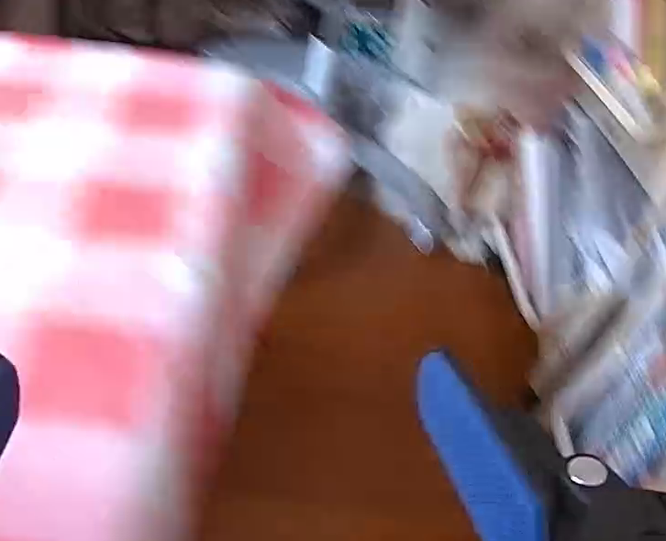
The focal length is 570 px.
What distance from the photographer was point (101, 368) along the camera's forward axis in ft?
0.701

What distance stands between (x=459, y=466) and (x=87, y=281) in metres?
0.200

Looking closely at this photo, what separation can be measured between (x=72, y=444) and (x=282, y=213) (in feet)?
0.815

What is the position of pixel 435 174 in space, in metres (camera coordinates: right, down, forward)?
(0.177, -0.158, 0.945)

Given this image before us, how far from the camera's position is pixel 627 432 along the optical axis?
590 mm

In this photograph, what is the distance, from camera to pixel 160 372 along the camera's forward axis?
219mm

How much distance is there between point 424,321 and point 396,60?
58.0 cm

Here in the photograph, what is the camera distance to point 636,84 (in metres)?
0.580

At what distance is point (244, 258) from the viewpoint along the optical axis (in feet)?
1.009

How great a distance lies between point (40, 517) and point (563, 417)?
62.8 centimetres

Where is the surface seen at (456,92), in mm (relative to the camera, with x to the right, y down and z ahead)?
(205, -276, 858)

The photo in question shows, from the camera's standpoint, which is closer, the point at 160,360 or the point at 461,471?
the point at 461,471

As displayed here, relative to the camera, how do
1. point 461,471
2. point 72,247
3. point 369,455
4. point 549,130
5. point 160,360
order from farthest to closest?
point 549,130 > point 369,455 > point 72,247 > point 160,360 > point 461,471

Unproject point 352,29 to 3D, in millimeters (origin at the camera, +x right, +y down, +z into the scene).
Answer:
(65, -583, 1300)

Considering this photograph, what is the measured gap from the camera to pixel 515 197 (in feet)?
2.779

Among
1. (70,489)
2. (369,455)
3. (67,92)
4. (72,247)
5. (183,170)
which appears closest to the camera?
(70,489)

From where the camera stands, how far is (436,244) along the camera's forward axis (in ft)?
3.292

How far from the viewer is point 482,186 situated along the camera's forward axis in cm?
90.4

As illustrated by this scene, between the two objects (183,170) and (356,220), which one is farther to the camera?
(356,220)

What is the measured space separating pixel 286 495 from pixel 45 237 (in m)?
0.460

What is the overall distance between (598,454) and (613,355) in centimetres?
12.4

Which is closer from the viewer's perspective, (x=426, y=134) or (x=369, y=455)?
(x=369, y=455)

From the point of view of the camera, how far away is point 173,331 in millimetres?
237
